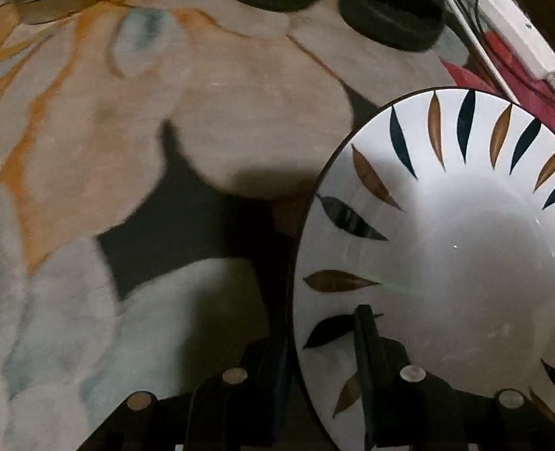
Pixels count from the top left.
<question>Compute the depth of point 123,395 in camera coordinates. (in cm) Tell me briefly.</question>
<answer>Close to 12.8cm.</answer>
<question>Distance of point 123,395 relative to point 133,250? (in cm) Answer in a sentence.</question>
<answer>It comes to 7.1cm.</answer>
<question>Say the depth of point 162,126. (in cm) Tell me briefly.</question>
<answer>Maybe 16.6cm.</answer>
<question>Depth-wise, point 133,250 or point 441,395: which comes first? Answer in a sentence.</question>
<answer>The closer one is point 441,395.</answer>
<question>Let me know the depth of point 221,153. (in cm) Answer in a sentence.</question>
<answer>It's about 16.8cm away.</answer>
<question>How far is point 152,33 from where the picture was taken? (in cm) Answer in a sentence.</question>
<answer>Its depth is about 18.2cm.</answer>
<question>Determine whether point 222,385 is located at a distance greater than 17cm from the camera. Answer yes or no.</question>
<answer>no</answer>
